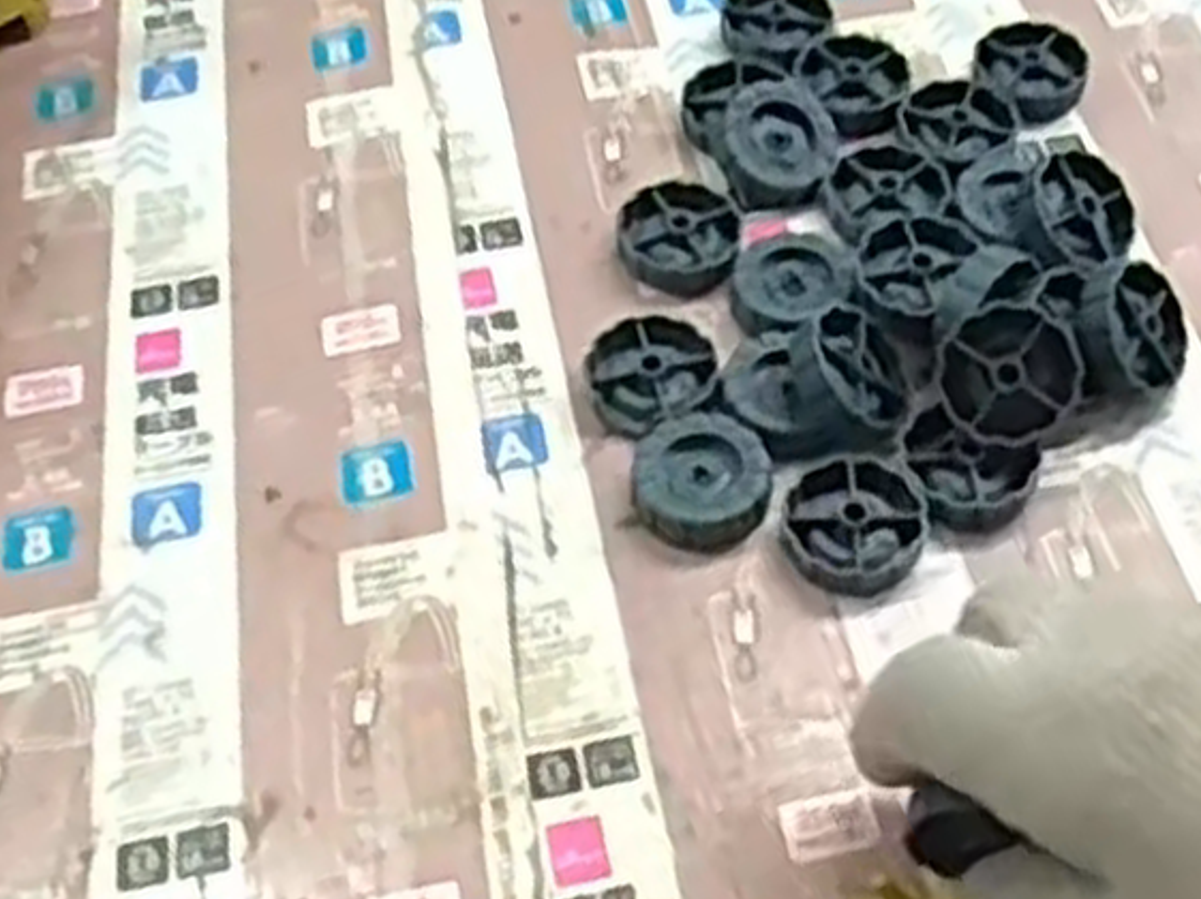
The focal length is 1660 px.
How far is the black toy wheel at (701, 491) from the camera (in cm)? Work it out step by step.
Opposite edges: (701, 408), (701, 554)
Real size ≈ 4.0 cm
Size in the image = 554 - 408 = 146 px
Depth = focal length * real size / size in the image = 1660 * 4.0 / 146 = 45.5 cm
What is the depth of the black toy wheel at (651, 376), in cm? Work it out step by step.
Opposite edges: (593, 411), (712, 343)
Real size ≈ 4.0 cm
Size in the image = sqrt((712 - 593)^2 + (411 - 343)^2) = 137 px
Depth = focal length * real size / size in the image = 1660 * 4.0 / 137 = 48.5 cm
